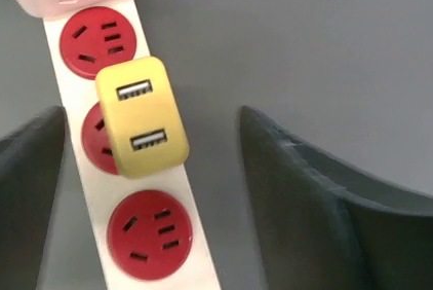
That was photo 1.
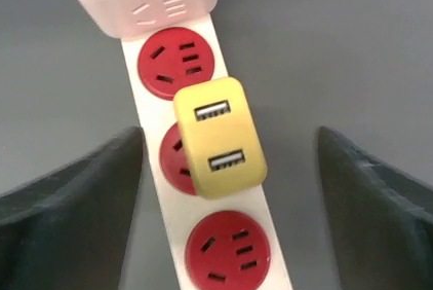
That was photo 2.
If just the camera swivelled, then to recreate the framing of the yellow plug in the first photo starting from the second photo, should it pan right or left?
right

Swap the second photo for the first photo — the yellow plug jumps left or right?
left

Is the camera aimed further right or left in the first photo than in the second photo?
right

